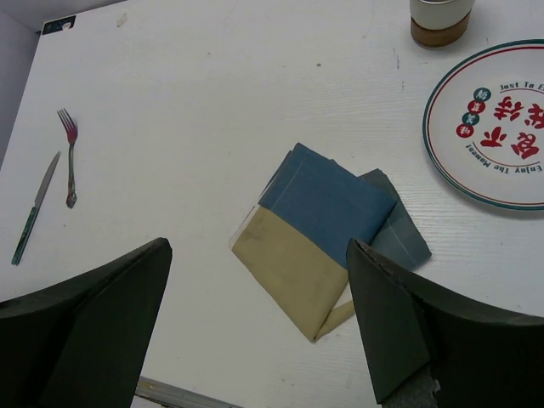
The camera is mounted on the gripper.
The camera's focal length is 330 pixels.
**What is the forward (approach-axis) distance from the jaw tips to the plate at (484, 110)?**
approximately 25.9 cm

**how far sideways is the plate from the tool tip**
right 25.7 cm

